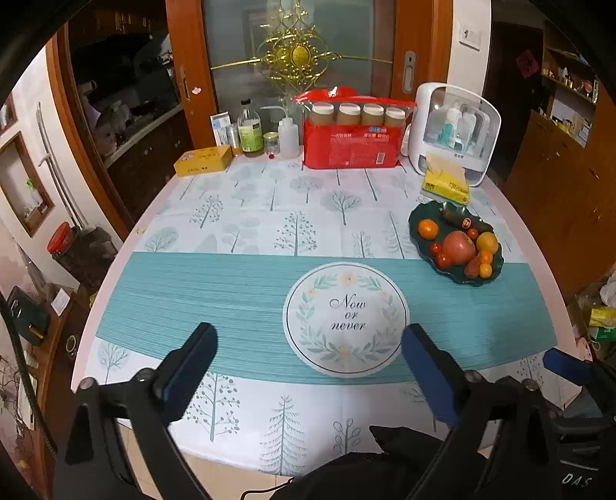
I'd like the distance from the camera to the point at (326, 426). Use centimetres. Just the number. 25.5
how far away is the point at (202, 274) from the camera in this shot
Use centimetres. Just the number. 41.6
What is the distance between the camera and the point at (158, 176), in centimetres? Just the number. 144.5
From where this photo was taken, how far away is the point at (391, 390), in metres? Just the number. 0.281
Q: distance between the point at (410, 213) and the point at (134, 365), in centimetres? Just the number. 61.5
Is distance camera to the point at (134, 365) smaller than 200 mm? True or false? False.
